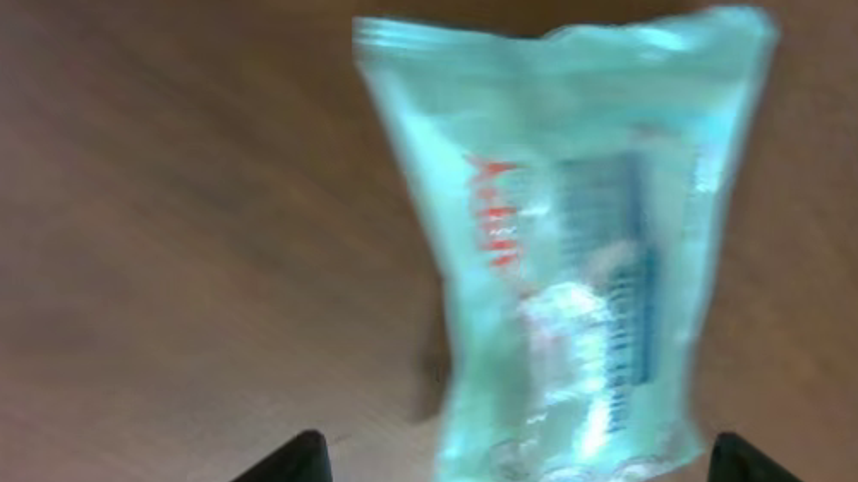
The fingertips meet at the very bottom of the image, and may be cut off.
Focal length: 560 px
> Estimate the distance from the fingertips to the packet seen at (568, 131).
2.5 inches
